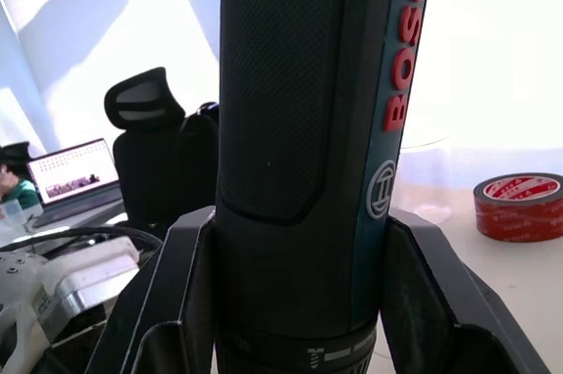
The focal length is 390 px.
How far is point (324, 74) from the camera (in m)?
0.061
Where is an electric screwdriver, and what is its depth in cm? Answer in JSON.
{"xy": [319, 46], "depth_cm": 6.0}
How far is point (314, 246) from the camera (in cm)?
7.1
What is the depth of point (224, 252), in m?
0.079
